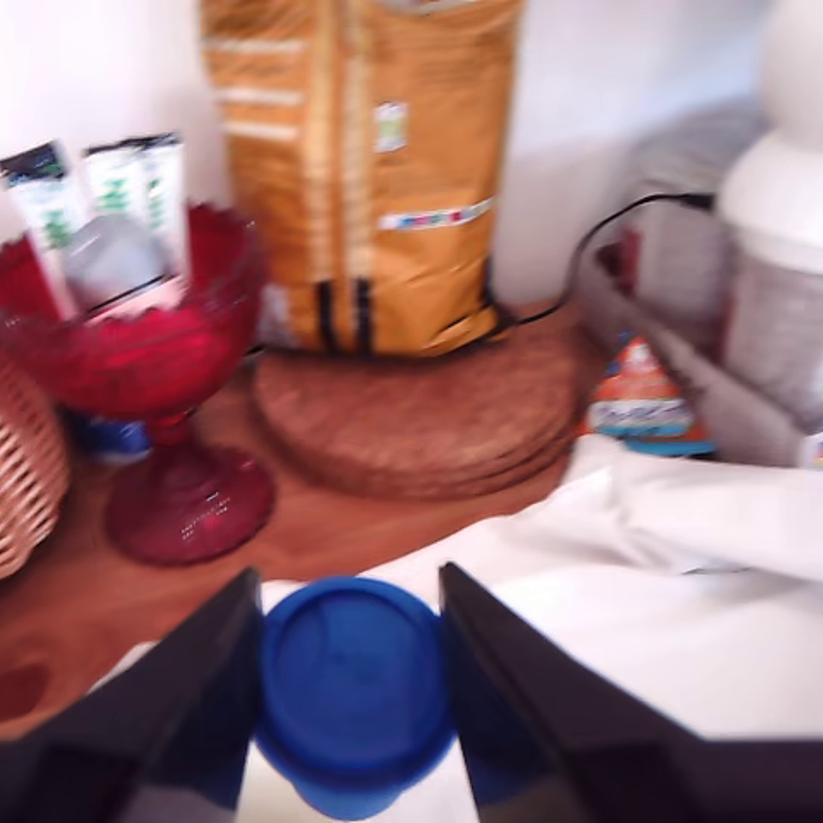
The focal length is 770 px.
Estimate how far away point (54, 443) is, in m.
0.442
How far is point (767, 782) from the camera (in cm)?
5.2
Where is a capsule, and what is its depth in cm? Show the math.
Pixel: (348, 688)
Endpoints: (263, 699), (448, 699)
Apparent span = 448 - 263 = 185 px
Actual span ~ 2.8 cm
Distance from the camera = focal length * actual span / apparent span = 770 * 2.8 / 185 = 11.7 cm
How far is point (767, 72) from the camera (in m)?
0.339
